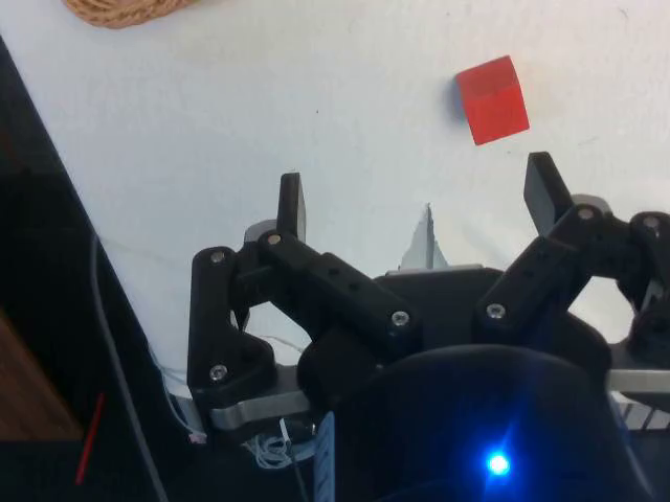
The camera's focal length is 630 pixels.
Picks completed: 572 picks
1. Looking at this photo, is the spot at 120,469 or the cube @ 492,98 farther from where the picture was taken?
spot at 120,469
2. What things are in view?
In view are a black gripper, a red block, a white surface, part of a woven tan object and some cables.
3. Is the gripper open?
Yes, the gripper's fingers are spread apart.
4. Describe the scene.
A black robot gripper with a glowing blue light reaches over a white surface. A red block lies ahead of it, and part of a woven tan object shows at the top left. Beyond the surface's left edge is a dark area with some cables.
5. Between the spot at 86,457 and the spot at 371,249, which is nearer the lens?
spot at 371,249
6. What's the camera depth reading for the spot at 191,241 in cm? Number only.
74.4
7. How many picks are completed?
572 picks are completed.
